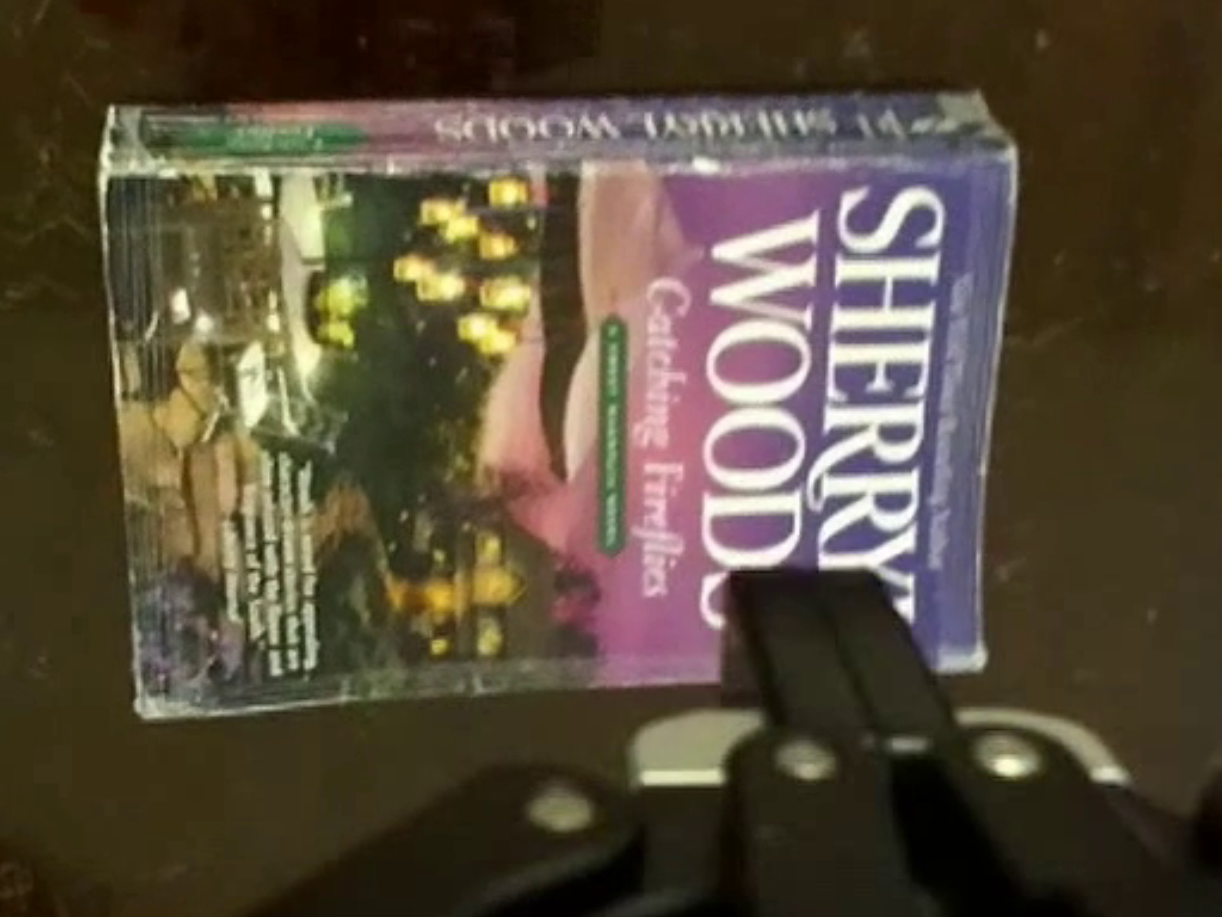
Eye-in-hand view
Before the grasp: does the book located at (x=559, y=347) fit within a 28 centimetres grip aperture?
Yep
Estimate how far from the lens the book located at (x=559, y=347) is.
About 33.8 centimetres.
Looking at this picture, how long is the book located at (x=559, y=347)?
My estimate is 17.2 centimetres.
